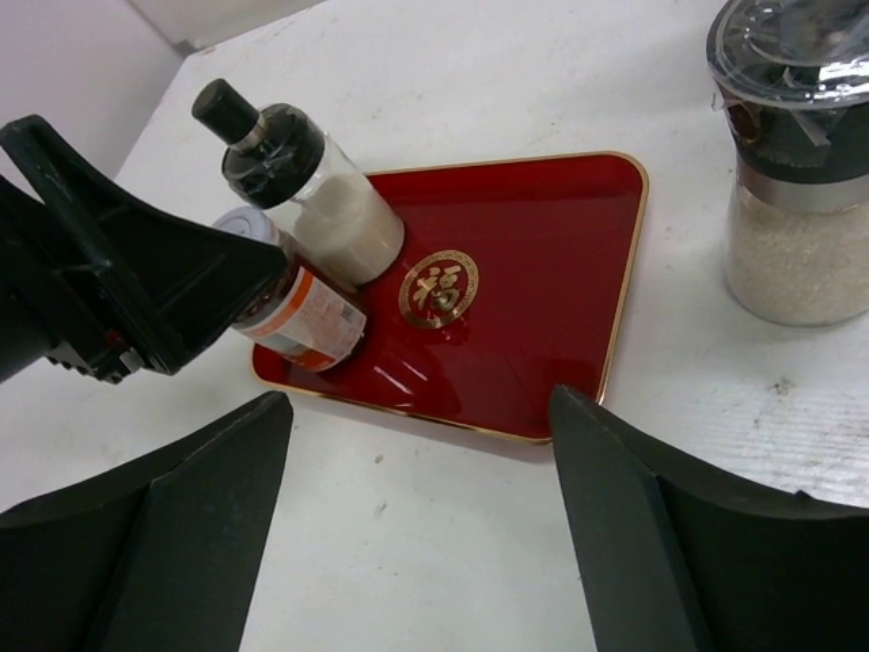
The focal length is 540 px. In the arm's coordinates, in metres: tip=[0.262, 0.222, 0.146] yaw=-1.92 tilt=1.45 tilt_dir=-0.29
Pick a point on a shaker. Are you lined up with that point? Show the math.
Shaker: at (803, 175)
Going straight down, the gripper lands at: (559, 502)
Offset right in the picture ≈ 0.114 m
Offset up in the picture ≈ 0.060 m
Picture right, in the arm's axes = (cos(yaw), sin(yaw)) = (cos(-1.92), sin(-1.92)) = (-0.342, -0.940)
Picture up, in the arm's axes = (-sin(yaw), cos(yaw)) = (0.940, -0.342)
Move = offset right * picture right + offset up * picture up = 0.114 * (-0.342, -0.940) + 0.060 * (0.940, -0.342) = (0.017, -0.128) m
Target = tip + move = (0.262, 0.222) + (0.017, -0.128) = (0.279, 0.094) m
Length of the move = sqrt(0.017^2 + (-0.128)^2) = 0.129 m
Lined up (within 0.02 m)? 0.129 >= 0.02, so no
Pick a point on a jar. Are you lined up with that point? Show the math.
Jar: at (292, 313)
Going straight down, the gripper lands at: (559, 502)
Offset right in the picture ≈ -0.110 m
Offset up in the picture ≈ 0.098 m
Picture right, in the arm's axes = (cos(yaw), sin(yaw)) = (cos(-1.92), sin(-1.92)) = (-0.342, -0.940)
Picture up, in the arm's axes = (-sin(yaw), cos(yaw)) = (0.940, -0.342)
Move = offset right * picture right + offset up * picture up = -0.110 * (-0.342, -0.940) + 0.098 * (0.940, -0.342) = (0.130, 0.070) m
Target = tip + move = (0.262, 0.222) + (0.130, 0.070) = (0.392, 0.292) m
Length of the move = sqrt(0.130^2 + 0.070^2) = 0.148 m
Lined up (within 0.02 m)? 0.148 >= 0.02, so no
